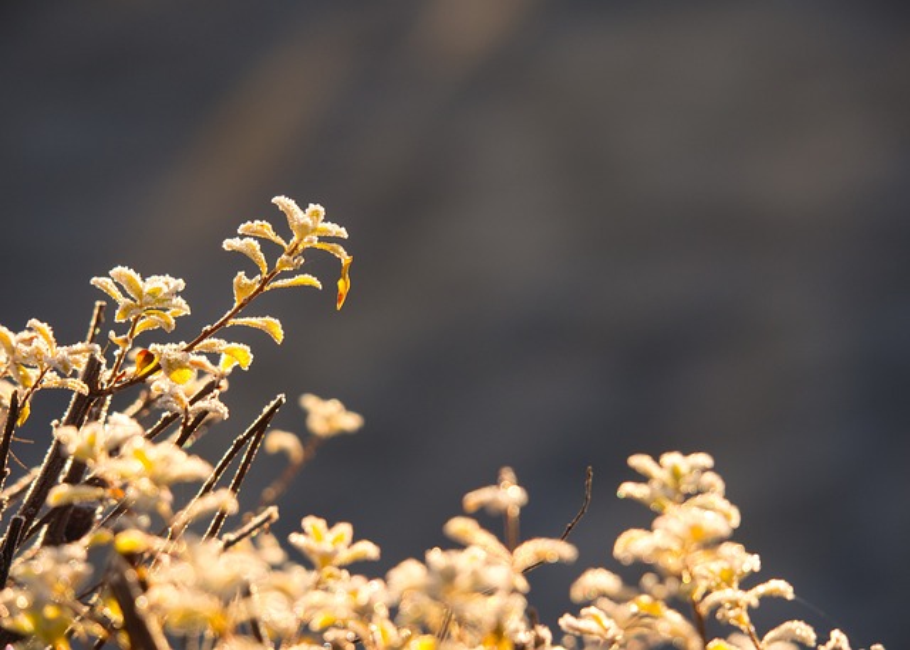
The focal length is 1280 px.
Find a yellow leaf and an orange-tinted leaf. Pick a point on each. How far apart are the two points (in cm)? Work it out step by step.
Yellow leaf: pixel (262, 326), depth ≈ 31.8 cm
Orange-tinted leaf: pixel (344, 280), depth ≈ 32.8 cm
Offset across the image ≈ 2.3 cm
Depth offset = 32.8 − 31.8 = 1.0 cm
Straight-line distance = √(offset across the image² + depth offset²) = √(2.3² + 1.0²) = 2.5 cm
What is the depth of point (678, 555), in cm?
24.2
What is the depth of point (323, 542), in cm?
26.9
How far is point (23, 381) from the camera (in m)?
0.280
